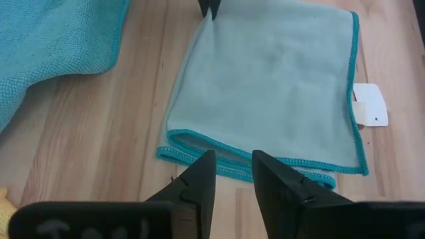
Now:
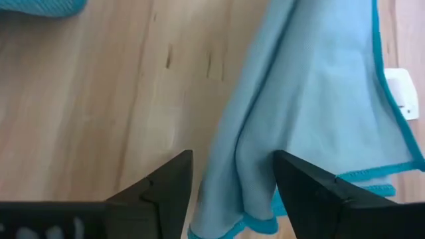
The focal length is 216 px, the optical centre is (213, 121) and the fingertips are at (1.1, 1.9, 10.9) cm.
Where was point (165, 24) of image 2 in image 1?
[169, 69]
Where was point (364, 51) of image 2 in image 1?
[337, 75]
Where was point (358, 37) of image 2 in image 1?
[333, 64]
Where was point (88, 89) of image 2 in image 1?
[119, 118]
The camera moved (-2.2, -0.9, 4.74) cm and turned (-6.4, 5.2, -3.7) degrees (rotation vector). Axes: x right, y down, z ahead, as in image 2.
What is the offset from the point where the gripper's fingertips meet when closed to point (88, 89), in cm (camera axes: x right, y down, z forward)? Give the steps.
Same point in image 1: (119, 118)
Lens distortion: small
Corrected for the turn = (119, 118) rotated by (6.4, -5.2, 3.7) degrees = (95, 86)
Parallax in x = 95 - 88 = 7 px, too small to triangulate
Depth by eye ≈ 12.0 cm
Right of the camera = (x - centre x) × depth / focal length = (88 - 213) × 12.0 / 216 = -6.9 cm
Down from the camera = (y - centre y) × depth / focal length = (89 - 121) × 12.0 / 216 = -1.8 cm
From the fingertips = (right, down, depth) - fingertips = (-6.9, -1.8, 12.0) - (1.1, 1.9, 10.9) = (-8.0, -3.7, 1.1) cm
Would the fingertips close on that exact spot? no
